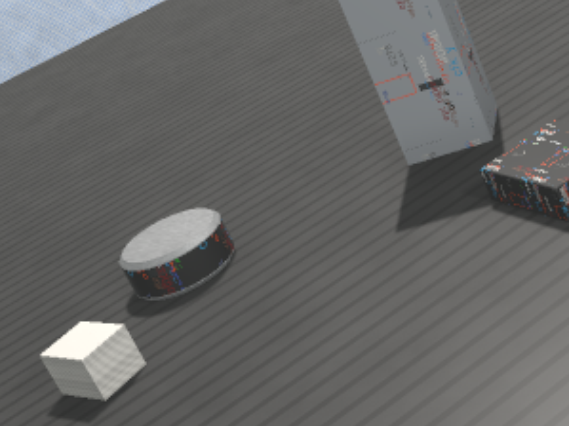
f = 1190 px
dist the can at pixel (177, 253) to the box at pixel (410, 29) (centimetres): 25
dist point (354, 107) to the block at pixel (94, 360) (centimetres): 43
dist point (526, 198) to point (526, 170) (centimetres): 2
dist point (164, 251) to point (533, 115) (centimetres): 31
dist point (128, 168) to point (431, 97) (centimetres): 44
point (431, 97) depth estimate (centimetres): 93
